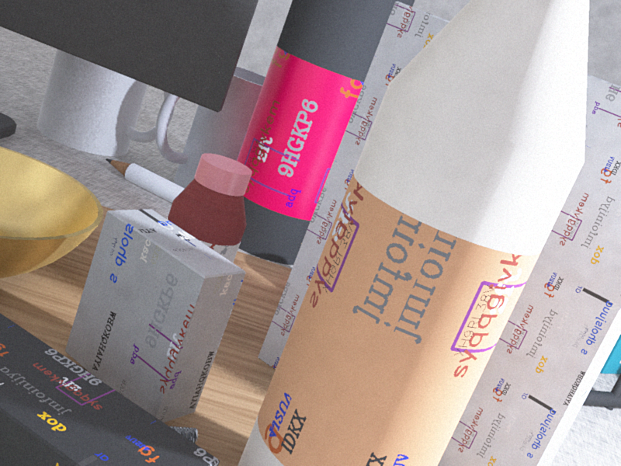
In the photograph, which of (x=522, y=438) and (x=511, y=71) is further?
(x=522, y=438)

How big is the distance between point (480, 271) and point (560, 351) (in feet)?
0.417

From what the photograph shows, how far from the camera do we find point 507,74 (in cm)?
26.0

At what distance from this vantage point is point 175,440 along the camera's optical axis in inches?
11.75

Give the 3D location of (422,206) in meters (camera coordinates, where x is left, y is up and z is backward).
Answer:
(-0.038, 0.009, -0.269)

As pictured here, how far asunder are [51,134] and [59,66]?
2.41 inches

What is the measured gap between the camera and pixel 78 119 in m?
0.710

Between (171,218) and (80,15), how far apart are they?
8.63 inches

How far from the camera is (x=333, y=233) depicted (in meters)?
0.302

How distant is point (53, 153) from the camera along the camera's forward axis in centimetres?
68.5

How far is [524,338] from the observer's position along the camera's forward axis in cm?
38.5

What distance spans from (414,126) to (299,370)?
102 millimetres

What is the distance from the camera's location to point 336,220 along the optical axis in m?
0.303

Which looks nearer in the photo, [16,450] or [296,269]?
[16,450]

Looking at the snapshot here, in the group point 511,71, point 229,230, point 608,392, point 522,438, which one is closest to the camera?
point 511,71

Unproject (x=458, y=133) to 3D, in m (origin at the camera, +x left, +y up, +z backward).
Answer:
(-0.048, 0.032, -0.260)

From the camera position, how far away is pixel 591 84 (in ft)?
1.182

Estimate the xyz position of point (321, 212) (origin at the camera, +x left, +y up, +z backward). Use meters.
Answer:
(-0.006, 0.011, -0.439)

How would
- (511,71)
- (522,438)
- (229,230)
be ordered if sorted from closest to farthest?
(511,71) < (522,438) < (229,230)

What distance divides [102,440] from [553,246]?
0.720ft

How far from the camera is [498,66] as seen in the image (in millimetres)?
261

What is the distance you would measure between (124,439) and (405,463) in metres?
0.104
